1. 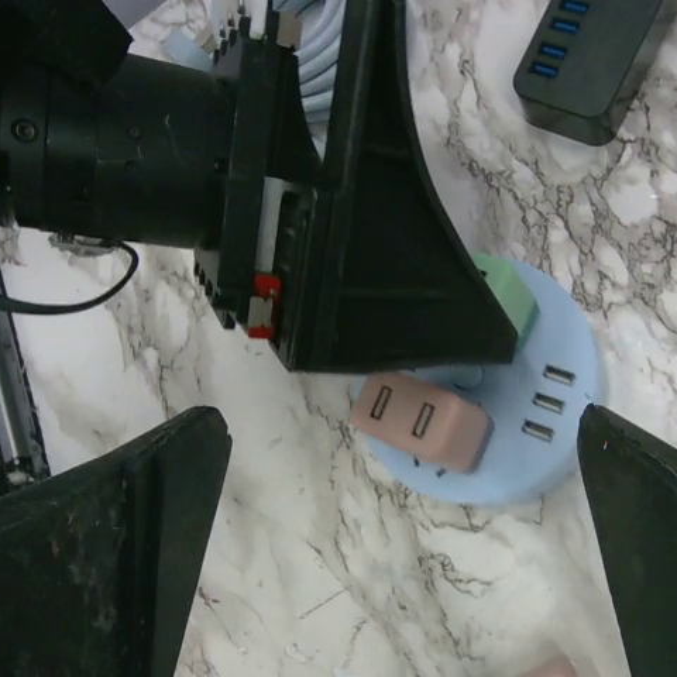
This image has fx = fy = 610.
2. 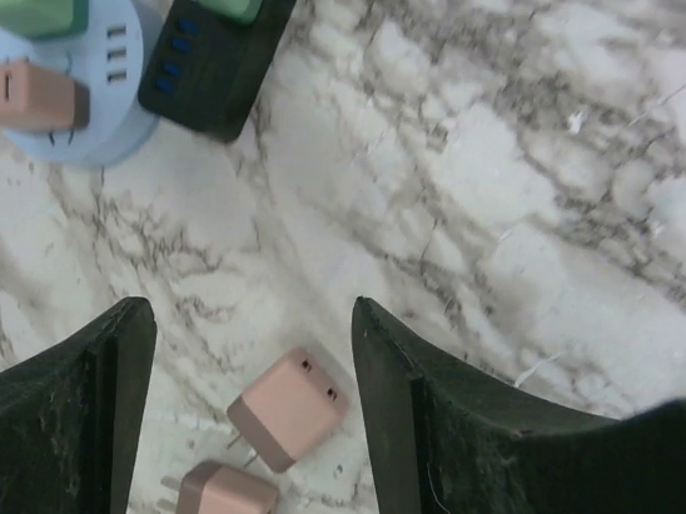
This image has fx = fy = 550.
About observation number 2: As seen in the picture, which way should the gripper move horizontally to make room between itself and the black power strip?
right
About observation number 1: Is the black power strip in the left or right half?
right
